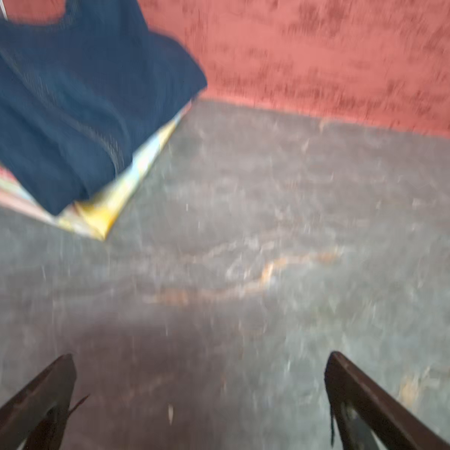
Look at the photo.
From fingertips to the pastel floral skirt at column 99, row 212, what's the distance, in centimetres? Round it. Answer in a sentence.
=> The distance from the fingertips to the pastel floral skirt at column 99, row 212 is 14 cm.
